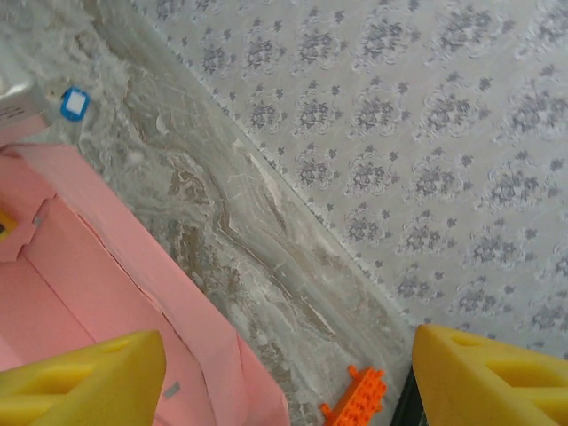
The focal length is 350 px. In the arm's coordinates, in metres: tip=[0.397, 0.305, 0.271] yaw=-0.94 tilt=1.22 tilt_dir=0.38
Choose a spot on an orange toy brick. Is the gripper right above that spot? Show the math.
Orange toy brick: at (355, 404)
Going straight down, the gripper lands: below the picture
Gap right in the picture ≈ 0.237 m
Gap up in the picture ≈ 0.048 m
Picture right, in the arm's axes = (cos(yaw), sin(yaw)) = (cos(-0.94), sin(-0.94)) = (0.590, -0.808)
Picture up, in the arm's axes = (-sin(yaw), cos(yaw)) = (0.808, 0.590)
Move = gap right × picture right + gap up × picture up = 0.237 × (0.590, -0.808) + 0.048 × (0.808, 0.590) = (0.179, -0.163) m
Target = tip + move = (0.397, 0.305) + (0.179, -0.163) = (0.576, 0.142) m
Distance to move = √(0.179² + (-0.163)²) = 0.242 m
Lined up (within 0.02 m)? 0.242 ≥ 0.02, so no
